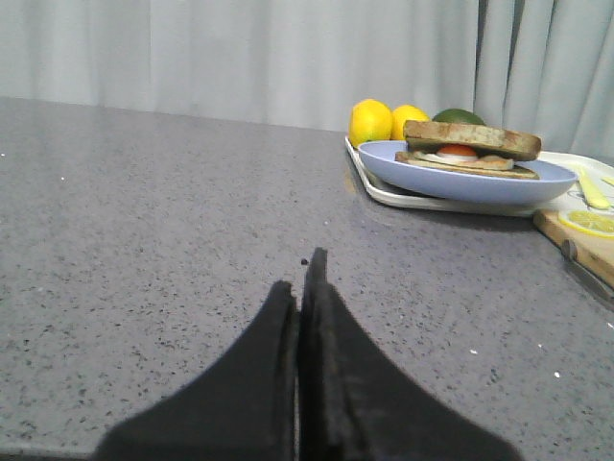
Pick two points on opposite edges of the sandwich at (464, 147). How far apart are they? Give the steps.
True span ≈ 13.6 cm
Edges: (406, 140), (536, 157)
Span in pixels = √((536 − 406)² + (157 − 140)²) = 131 px
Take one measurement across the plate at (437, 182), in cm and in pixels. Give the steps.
True span ≈ 19.1 cm
Edges: (362, 161), (566, 190)
Span in pixels = √((566 − 362)² + (190 − 161)²) = 206 px
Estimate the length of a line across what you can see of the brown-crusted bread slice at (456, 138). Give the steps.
True span ≈ 13.7 cm
Edges: (404, 134), (540, 146)
Span in pixels = √((540 − 404)² + (146 − 134)²) = 137 px
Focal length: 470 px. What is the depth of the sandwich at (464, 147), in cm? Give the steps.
Distance = focal length × true span ÷ span in pixels = 470 × 13.6 ÷ 131 = 48.8 cm
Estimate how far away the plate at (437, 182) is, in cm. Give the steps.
Distance = focal length × true span ÷ span in pixels = 470 × 19.1 ÷ 206 = 43.6 cm
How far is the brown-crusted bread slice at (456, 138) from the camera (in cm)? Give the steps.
Distance = focal length × true span ÷ span in pixels = 470 × 13.7 ÷ 137 = 47.0 cm
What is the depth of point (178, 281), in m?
0.304
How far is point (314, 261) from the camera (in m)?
0.139
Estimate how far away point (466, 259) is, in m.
0.377
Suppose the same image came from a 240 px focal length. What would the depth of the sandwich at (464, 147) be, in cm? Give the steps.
Distance = focal length × true span ÷ span in pixels = 240 × 13.6 ÷ 131 = 24.9 cm
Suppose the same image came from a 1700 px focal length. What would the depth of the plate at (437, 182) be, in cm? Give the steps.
Distance = focal length × true span ÷ span in pixels = 1700 × 19.1 ÷ 206 = 157.6 cm
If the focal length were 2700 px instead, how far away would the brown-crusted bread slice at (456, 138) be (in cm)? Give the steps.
Distance = focal length × true span ÷ span in pixels = 2700 × 13.7 ÷ 137 = 270.0 cm
